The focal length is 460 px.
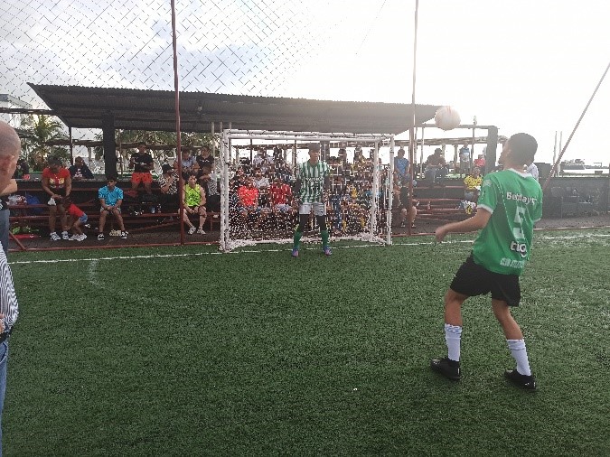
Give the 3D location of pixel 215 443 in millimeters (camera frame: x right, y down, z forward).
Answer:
(-542, 1305, 2793)

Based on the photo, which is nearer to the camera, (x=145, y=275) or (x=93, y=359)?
(x=93, y=359)

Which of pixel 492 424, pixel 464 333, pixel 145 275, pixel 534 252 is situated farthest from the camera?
pixel 534 252

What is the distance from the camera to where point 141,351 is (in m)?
4.23

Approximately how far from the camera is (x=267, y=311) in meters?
5.42

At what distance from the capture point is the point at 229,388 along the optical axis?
3.50 meters

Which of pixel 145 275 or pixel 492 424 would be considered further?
pixel 145 275

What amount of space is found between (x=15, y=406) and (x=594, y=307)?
6.09 meters

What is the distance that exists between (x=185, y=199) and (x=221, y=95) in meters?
3.22

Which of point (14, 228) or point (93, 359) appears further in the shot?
point (14, 228)

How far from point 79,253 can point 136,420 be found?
23.5 ft

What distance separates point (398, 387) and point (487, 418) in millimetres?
676

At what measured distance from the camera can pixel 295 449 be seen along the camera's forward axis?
8.99 ft

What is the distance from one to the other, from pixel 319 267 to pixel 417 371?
4.16 m

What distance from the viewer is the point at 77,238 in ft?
37.1

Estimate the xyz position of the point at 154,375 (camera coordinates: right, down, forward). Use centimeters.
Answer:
(-122, 119, 373)

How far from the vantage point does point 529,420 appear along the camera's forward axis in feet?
10.1

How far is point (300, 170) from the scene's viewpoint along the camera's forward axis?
9.05 meters

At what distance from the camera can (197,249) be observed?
9.63 metres

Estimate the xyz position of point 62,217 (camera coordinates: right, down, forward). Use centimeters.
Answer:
(-601, -28, 1145)

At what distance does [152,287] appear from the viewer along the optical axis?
6523mm

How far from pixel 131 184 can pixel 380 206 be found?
723 centimetres

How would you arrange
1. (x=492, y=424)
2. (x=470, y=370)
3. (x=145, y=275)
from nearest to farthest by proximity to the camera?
(x=492, y=424), (x=470, y=370), (x=145, y=275)
